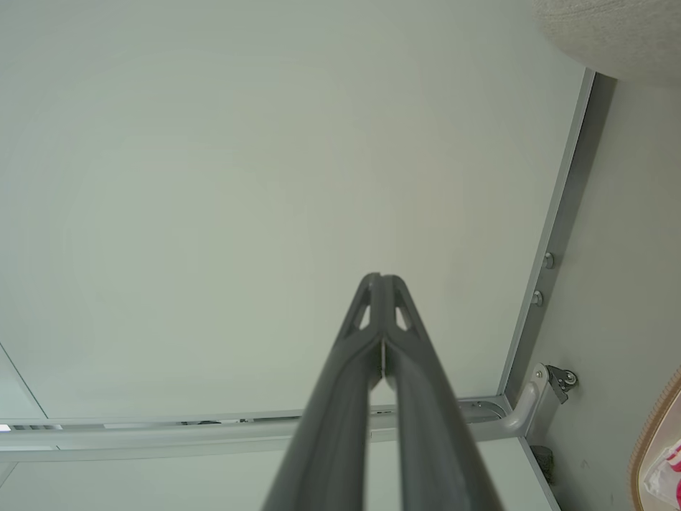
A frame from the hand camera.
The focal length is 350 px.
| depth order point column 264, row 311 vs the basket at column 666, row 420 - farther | point column 264, row 311 |
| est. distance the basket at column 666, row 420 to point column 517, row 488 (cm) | 45 |
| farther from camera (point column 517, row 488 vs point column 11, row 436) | point column 11, row 436 |
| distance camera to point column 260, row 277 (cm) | 73 |
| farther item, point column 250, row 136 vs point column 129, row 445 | point column 129, row 445 |
